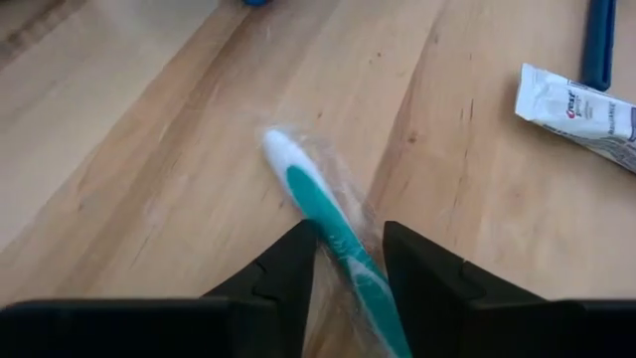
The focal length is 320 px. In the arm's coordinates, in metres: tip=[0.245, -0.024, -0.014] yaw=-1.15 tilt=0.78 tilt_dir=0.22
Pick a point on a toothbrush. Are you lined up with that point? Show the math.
Toothbrush: pixel (323, 215)
Where the gripper would land if it went straight down: (350, 237)
Offset right in the image ≈ -0.011 m
Offset up in the image ≈ 0.006 m
Image right, in the arm's axes = (cos(yaw), sin(yaw)) = (cos(-1.15), sin(-1.15)) = (0.408, -0.913)
Image up, in the arm's axes = (-sin(yaw), cos(yaw)) = (0.913, 0.408)
Move = offset right × image right + offset up × image up = -0.011 × (0.408, -0.913) + 0.006 × (0.913, 0.408) = (0.001, 0.012) m
Goal = tip + move = (0.245, -0.024) + (0.001, 0.012) = (0.246, -0.012) m
Length of the move = √(0.001² + 0.012²) = 0.012 m
Lined up (within 0.02 m)? 0.012 < 0.02, so yes
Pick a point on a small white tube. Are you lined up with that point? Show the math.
Small white tube: pixel (579, 105)
Where the gripper would land if it went straight down: (350, 237)
Offset right in the image ≈ 0.100 m
Offset up in the image ≈ 0.058 m
Image right, in the arm's axes = (cos(yaw), sin(yaw)) = (cos(-1.15), sin(-1.15)) = (0.408, -0.913)
Image up, in the arm's axes = (-sin(yaw), cos(yaw)) = (0.913, 0.408)
Move = offset right × image right + offset up × image up = 0.100 × (0.408, -0.913) + 0.058 × (0.913, 0.408) = (0.094, -0.068) m
Goal = tip + move = (0.245, -0.024) + (0.094, -0.068) = (0.339, -0.092) m
Length of the move = √(0.094² + (-0.068)²) = 0.116 m
Lined up (within 0.02 m)? 0.116 ≥ 0.02, so no
